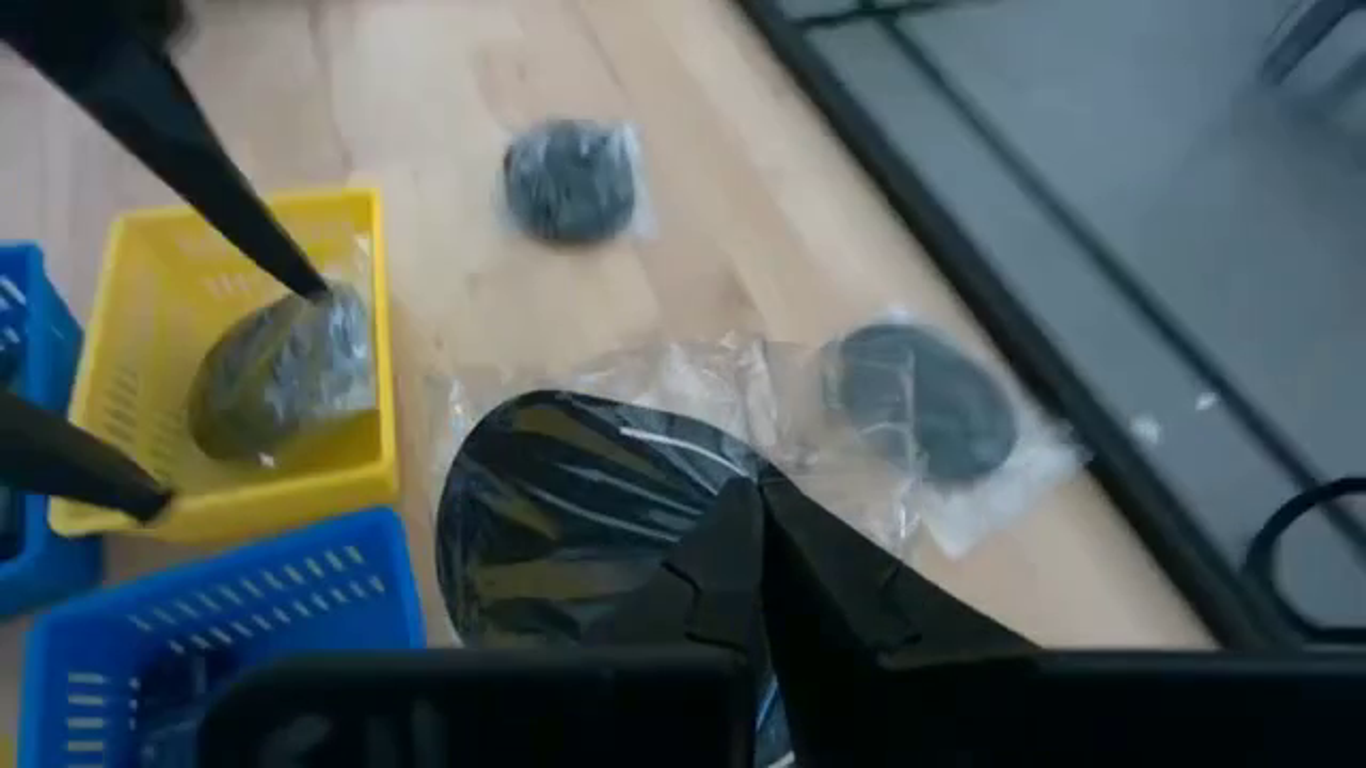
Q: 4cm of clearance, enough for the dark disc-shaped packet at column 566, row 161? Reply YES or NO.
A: NO
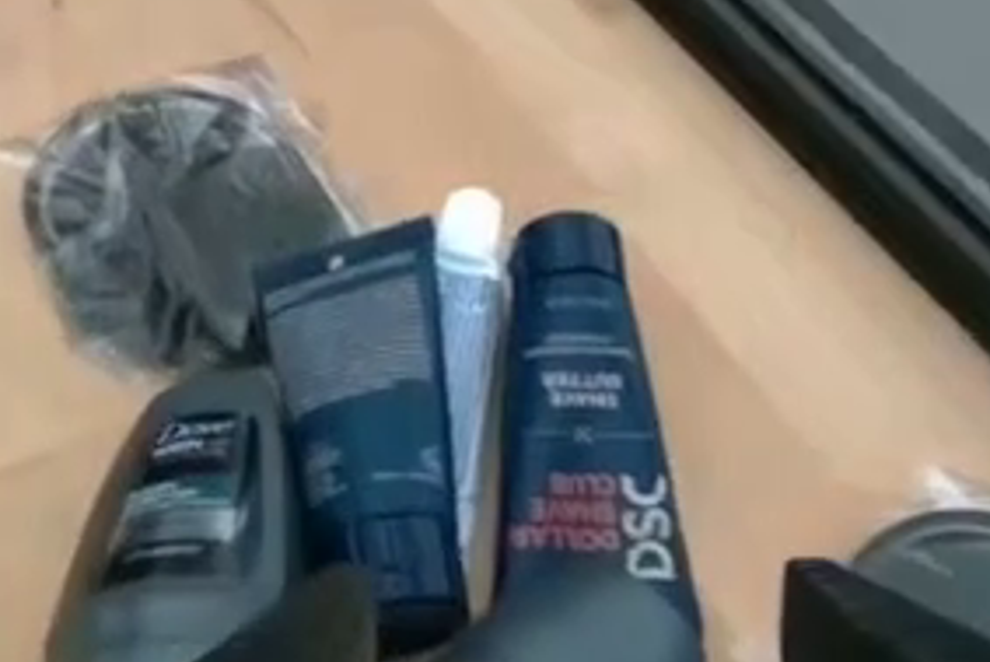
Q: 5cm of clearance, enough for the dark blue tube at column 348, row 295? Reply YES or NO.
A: YES
